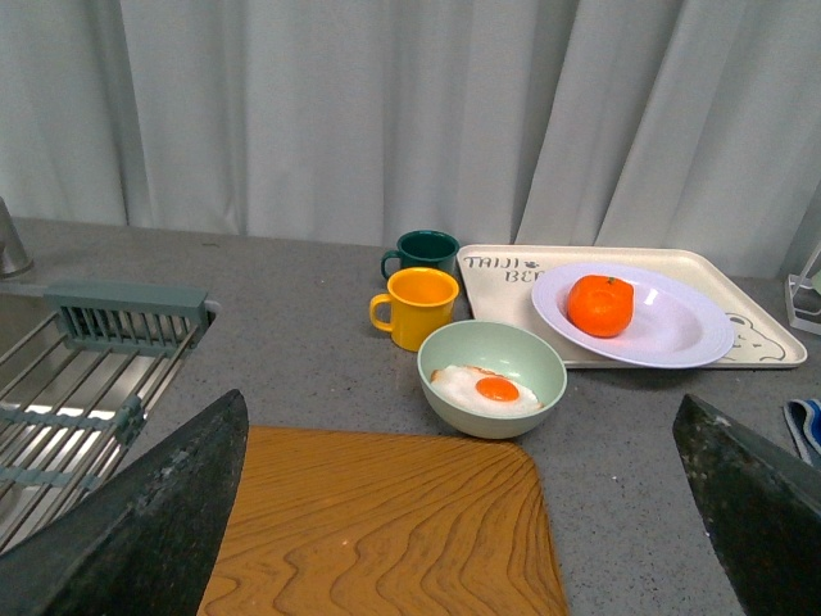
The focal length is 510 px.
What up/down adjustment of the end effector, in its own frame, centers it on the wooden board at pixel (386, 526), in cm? It's 25 cm down.
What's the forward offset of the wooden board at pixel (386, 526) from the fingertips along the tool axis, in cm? Approx. 17 cm.
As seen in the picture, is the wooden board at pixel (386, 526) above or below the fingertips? In the picture, the wooden board at pixel (386, 526) is below the fingertips.
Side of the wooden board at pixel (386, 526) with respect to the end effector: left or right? Easy: left.
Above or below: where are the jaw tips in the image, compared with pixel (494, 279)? In the image, the jaw tips are below pixel (494, 279).
